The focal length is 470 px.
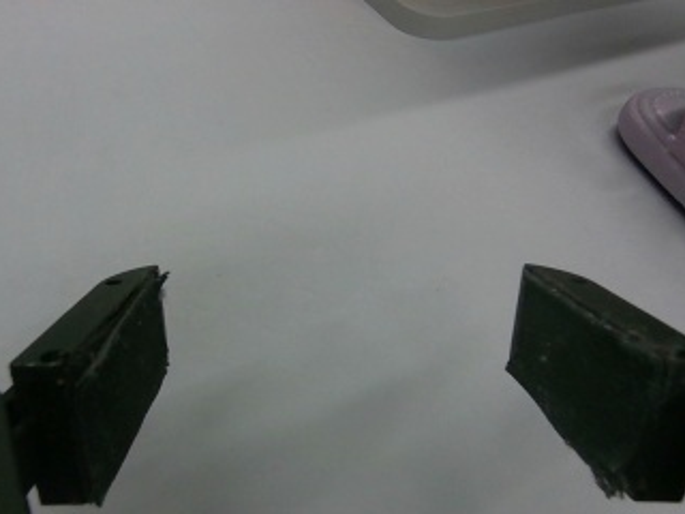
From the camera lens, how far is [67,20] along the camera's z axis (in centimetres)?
21.4

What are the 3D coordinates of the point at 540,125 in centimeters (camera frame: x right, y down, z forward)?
(8.9, -6.0, 21.8)

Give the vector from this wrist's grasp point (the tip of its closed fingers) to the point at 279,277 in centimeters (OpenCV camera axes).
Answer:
(-2.0, -0.1, 3.3)

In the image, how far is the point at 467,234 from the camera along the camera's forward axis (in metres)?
0.17

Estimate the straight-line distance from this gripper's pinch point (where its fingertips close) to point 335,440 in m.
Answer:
0.04

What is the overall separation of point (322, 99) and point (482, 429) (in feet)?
0.48

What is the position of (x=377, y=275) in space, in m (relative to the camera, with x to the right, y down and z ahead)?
(0.011, 0.006, 0.154)

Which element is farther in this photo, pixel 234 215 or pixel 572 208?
pixel 572 208

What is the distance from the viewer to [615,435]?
7.0cm

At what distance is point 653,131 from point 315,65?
0.15 meters

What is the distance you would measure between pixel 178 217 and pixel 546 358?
0.12 metres

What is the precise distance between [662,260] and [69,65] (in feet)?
0.83

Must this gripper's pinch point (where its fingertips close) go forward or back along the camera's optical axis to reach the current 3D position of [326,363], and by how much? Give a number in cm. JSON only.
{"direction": "forward", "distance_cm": 1.9}

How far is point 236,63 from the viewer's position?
0.700 ft

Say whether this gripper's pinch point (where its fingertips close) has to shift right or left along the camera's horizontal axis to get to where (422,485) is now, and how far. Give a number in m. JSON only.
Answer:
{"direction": "right", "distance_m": 0.020}

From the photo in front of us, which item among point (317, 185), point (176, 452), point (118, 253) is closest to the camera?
point (176, 452)

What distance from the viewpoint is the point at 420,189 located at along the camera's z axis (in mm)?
182

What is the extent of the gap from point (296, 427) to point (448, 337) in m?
0.05

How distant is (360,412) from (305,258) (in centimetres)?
5.3

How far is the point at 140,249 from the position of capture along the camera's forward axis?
0.473 ft

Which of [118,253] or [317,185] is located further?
[317,185]

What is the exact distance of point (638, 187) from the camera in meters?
0.20

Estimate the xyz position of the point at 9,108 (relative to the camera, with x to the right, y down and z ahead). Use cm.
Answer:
(-13.2, -5.9, 17.3)

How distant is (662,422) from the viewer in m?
0.06

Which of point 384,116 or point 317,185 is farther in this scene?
point 384,116

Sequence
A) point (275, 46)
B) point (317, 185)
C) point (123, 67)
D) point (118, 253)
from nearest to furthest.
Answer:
point (118, 253), point (317, 185), point (123, 67), point (275, 46)

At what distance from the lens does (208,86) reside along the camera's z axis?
0.20 metres
